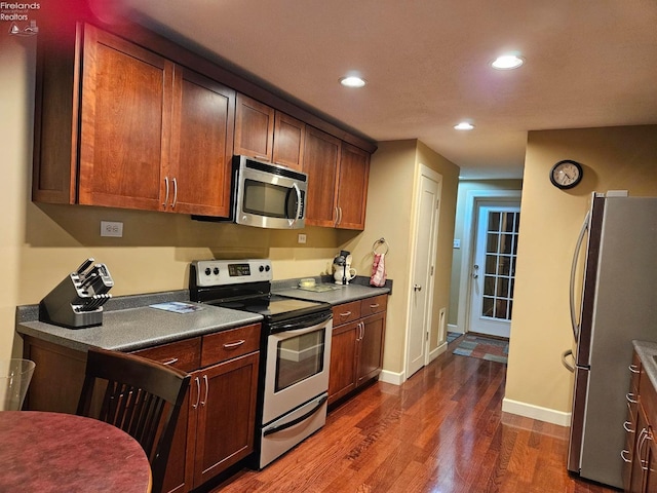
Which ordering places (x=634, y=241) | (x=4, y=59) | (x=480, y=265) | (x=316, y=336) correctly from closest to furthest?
1. (x=4, y=59)
2. (x=634, y=241)
3. (x=316, y=336)
4. (x=480, y=265)

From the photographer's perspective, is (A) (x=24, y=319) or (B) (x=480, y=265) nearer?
(A) (x=24, y=319)

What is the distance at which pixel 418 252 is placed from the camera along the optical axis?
4066 millimetres

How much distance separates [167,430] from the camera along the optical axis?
1.16m

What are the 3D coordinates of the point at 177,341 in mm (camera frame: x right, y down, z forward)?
(-656, 411, 1843)

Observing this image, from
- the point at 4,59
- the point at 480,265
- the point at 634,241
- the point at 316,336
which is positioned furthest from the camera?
the point at 480,265

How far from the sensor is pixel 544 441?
2.96m

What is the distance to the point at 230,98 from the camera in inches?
96.0

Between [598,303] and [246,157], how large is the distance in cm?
218

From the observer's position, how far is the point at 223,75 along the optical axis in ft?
7.64

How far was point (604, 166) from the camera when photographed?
10.2 ft

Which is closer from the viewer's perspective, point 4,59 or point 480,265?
point 4,59

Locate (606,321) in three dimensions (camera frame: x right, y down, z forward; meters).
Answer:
(1.54, 0.42, 2.37)

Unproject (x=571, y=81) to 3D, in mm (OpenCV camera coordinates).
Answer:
(1298, -881, 2273)

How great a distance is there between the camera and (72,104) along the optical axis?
173 cm

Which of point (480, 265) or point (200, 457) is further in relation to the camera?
point (480, 265)

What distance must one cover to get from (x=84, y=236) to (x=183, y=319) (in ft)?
2.05

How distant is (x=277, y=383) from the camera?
2439mm

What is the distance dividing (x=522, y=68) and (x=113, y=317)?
2363mm

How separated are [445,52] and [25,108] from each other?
6.24ft

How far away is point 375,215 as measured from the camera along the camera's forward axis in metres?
4.02

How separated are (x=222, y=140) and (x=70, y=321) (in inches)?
47.7

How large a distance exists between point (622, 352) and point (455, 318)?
155 inches
